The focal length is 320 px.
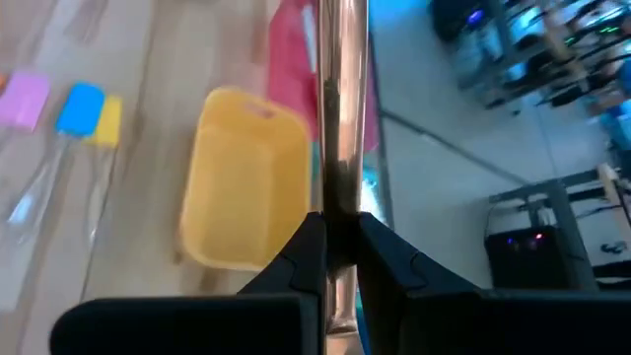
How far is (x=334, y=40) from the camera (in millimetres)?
95

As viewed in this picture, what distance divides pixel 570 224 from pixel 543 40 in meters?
1.635

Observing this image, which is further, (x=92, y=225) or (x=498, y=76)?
(x=498, y=76)

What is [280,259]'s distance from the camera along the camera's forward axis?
72mm

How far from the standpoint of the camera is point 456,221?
2413 mm

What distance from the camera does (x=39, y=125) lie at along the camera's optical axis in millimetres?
319

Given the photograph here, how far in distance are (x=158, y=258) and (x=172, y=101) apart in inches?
7.80

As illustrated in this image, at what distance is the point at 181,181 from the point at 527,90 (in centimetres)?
380.5

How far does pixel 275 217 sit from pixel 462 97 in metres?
3.304

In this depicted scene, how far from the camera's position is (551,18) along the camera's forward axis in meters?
2.902

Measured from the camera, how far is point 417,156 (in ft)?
7.785

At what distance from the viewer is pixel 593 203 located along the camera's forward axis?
264.9 centimetres

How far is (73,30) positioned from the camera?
36.5 cm

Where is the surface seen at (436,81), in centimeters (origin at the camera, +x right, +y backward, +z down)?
(112.7, -296.5, -87.2)

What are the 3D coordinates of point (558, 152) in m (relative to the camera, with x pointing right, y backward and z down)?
(3.477, -4.536, -0.331)

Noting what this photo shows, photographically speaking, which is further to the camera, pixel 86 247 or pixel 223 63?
pixel 223 63

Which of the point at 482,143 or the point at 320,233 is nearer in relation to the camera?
the point at 320,233

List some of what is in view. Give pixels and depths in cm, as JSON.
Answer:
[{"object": "slim brown-handled knife", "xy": [340, 118], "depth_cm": 9.9}, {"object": "held stretch", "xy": [340, 211], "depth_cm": 10.2}]
